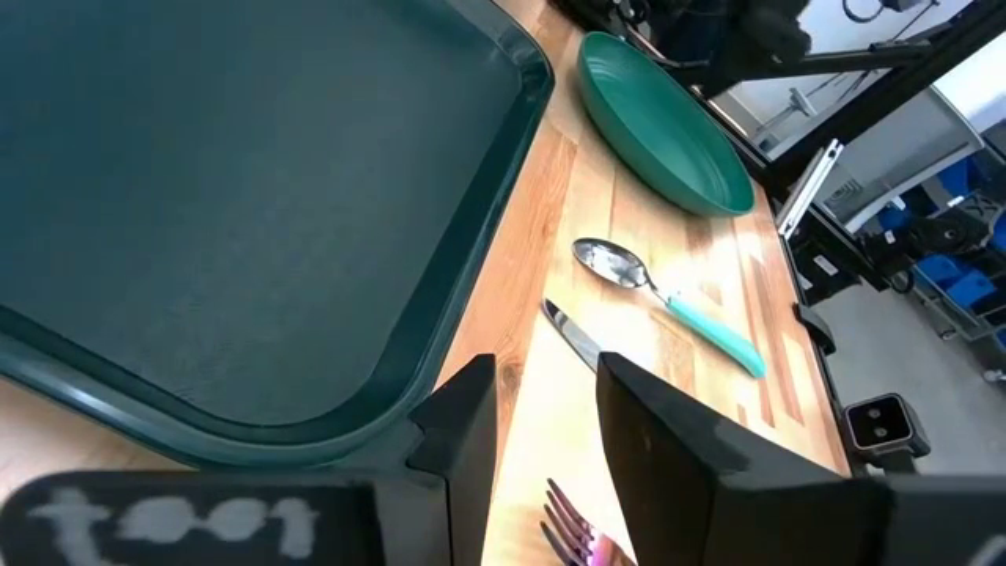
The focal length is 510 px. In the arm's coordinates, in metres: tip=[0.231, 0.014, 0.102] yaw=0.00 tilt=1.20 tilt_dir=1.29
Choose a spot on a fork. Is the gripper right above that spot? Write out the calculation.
Fork: pixel (574, 541)
Where the gripper would land: (351, 529)
Gap right in the picture ≈ 0.104 m
Gap up in the picture ≈ 0.014 m (measured in the arm's xy plane; from this camera angle, the point appears below the landing spot)
Picture right, in the arm's axes = (cos(yaw), sin(yaw)) = (cos(0.00), sin(0.00)) = (1.000, 0.000)
Picture up, in the arm's axes = (-sin(yaw), cos(yaw)) = (0.000, 1.000)
Move = gap right × picture right + gap up × picture up = 0.104 × (1.000, 0.000) + 0.014 × (0.000, 1.000) = (0.104, 0.014) m
New position = tip + move = (0.231, 0.014) + (0.104, 0.014) = (0.335, 0.028) m
Length of the move = √(0.104² + 0.014²) = 0.105 m
Lined up (within 0.02 m)? 0.105 ≥ 0.02, so no
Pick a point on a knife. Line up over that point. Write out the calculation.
Knife: pixel (585, 346)
Where the gripper would land: (351, 529)
Gap right in the picture ≈ 0.120 m
Gap up in the picture ≈ 0.127 m
Picture right, in the arm's axes = (cos(yaw), sin(yaw)) = (cos(0.00), sin(0.00)) = (1.000, 0.000)
Picture up, in the arm's axes = (-sin(yaw), cos(yaw)) = (0.000, 1.000)
Move = gap right × picture right + gap up × picture up = 0.120 × (1.000, 0.000) + 0.127 × (0.000, 1.000) = (0.120, 0.127) m
New position = tip + move = (0.231, 0.014) + (0.120, 0.127) = (0.351, 0.141) m
Length of the move = √(0.120² + 0.127²) = 0.175 m
Lined up already (within 0.02 m)? 0.175 ≥ 0.02, so no
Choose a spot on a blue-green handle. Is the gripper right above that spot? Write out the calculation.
Blue-green handle: pixel (731, 343)
Where the gripper would land: (351, 529)
Gap right in the picture ≈ 0.270 m
Gap up in the picture ≈ 0.185 m
Picture right, in the arm's axes = (cos(yaw), sin(yaw)) = (cos(0.00), sin(0.00)) = (1.000, 0.000)
Picture up, in the arm's axes = (-sin(yaw), cos(yaw)) = (0.000, 1.000)
Move = gap right × picture right + gap up × picture up = 0.270 × (1.000, 0.000) + 0.185 × (0.000, 1.000) = (0.270, 0.185) m
New position = tip + move = (0.231, 0.014) + (0.270, 0.185) = (0.501, 0.199) m
Length of the move = √(0.270² + 0.185²) = 0.327 m
Lined up (within 0.02 m)? 0.327 ≥ 0.02, so no
